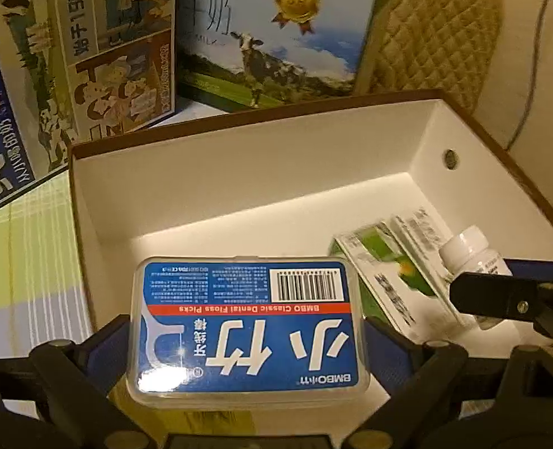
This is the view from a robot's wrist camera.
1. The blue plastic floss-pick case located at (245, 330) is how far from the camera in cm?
About 13.9 cm.
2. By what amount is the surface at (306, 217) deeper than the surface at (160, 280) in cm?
by 25.6 cm
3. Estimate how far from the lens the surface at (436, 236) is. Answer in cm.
It's about 37.6 cm away.
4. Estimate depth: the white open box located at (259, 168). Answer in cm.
Roughly 35.6 cm from the viewpoint.
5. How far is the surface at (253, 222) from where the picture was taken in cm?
Looks like 38.7 cm.
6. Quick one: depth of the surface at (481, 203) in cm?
The depth is 36.9 cm.
